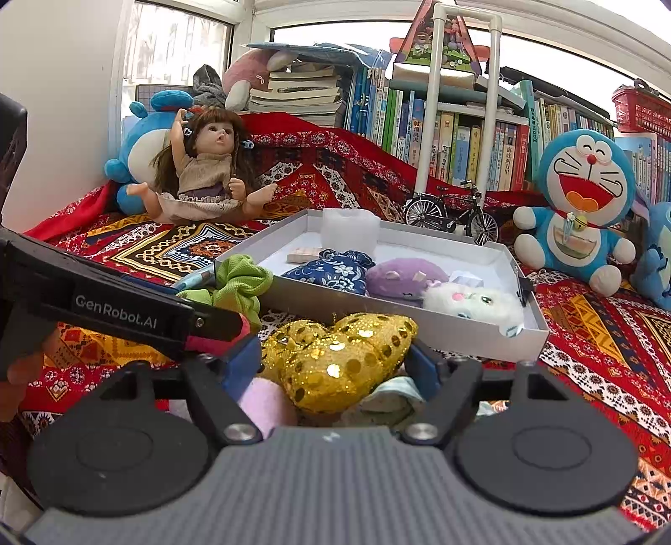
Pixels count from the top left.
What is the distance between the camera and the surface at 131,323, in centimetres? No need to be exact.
10 cm.
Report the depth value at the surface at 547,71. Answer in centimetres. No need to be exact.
51 cm.
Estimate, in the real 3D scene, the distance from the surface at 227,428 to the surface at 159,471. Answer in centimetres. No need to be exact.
2 cm.
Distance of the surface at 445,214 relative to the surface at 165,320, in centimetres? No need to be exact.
48 cm.
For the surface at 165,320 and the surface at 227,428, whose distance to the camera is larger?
The surface at 165,320.
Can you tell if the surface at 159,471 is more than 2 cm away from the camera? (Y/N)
Y.
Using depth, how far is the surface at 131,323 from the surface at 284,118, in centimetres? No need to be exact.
52 cm.
